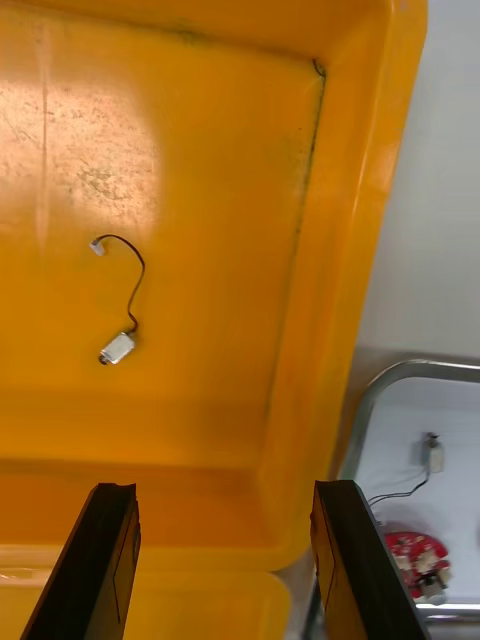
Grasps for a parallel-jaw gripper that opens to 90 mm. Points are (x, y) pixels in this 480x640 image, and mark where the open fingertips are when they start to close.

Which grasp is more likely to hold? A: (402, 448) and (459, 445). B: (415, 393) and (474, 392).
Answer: A

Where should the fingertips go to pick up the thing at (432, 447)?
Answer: [[409, 451], [450, 447]]

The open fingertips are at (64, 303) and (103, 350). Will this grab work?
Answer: No

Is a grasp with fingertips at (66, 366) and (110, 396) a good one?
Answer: No

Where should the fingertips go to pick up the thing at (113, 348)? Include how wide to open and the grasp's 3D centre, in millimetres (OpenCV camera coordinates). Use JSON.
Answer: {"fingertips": [[96, 330], [136, 365]], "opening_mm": 34, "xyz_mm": [-72, 24, 249]}

